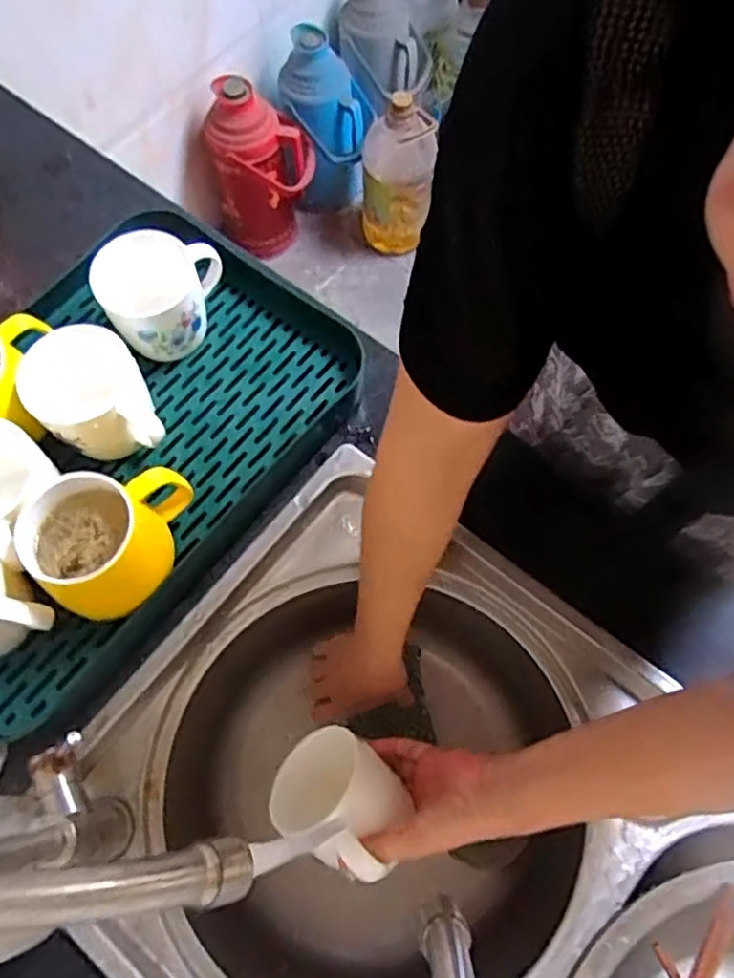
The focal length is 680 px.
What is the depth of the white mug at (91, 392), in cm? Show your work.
Edge pixels: (62, 326), (117, 460)
Actual size ≈ 11.5 cm
Apparent size = √((117 - 62)² + (460 - 326)²) = 145 px
Distance from the camera = focal length × actual size / apparent size = 680 × 11.5 / 145 = 53.9 cm
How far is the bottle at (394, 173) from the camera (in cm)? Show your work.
Edge pixels: (402, 92), (394, 256)
Actual size ≈ 35.8 cm
Apparent size = √((402 - 394)² + (256 - 92)²) = 164 px
Distance from the camera = focal length × actual size / apparent size = 680 × 35.8 / 164 = 148.4 cm
